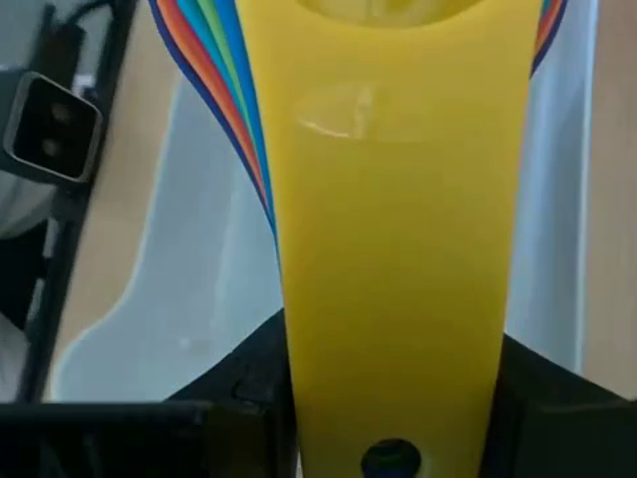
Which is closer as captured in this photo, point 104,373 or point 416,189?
point 416,189

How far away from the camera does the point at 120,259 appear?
0.24 m

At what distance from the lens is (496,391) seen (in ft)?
0.22

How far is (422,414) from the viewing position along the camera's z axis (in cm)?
6.9

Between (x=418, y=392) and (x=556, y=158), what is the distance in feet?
0.50

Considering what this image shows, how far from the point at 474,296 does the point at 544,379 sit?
0.02 m

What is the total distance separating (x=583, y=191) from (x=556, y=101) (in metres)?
0.04

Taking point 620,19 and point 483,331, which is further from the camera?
point 620,19

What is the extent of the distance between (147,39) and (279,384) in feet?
0.85

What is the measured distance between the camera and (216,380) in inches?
2.52

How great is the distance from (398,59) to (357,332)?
1.49 inches

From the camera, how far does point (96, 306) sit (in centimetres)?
23.4

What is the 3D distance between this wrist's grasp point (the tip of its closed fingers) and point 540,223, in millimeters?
109

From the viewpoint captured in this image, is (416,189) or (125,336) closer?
(416,189)

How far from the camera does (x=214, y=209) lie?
22.0 centimetres

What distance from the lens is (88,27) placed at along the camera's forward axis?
278 mm

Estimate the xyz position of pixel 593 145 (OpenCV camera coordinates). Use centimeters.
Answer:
(11.4, -3.9, 17.7)

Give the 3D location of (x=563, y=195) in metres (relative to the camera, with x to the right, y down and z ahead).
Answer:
(0.101, -0.018, 0.176)

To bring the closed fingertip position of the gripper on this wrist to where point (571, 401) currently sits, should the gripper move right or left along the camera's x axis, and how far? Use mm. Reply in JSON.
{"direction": "right", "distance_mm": 24}

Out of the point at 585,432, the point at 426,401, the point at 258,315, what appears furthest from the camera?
the point at 258,315

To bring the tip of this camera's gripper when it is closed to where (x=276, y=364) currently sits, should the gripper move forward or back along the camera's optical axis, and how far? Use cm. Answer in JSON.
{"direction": "back", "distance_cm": 4.0}

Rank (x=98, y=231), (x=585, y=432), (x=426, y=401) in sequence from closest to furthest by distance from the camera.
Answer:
(x=585, y=432) → (x=426, y=401) → (x=98, y=231)

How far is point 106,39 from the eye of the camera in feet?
0.89

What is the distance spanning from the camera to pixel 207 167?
22.2cm

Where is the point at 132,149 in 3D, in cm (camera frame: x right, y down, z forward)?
(-10.8, -5.2, 24.8)

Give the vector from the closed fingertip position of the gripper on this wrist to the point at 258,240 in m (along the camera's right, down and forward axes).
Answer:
(-0.040, -0.018, 0.103)

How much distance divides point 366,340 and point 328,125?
0.104 ft
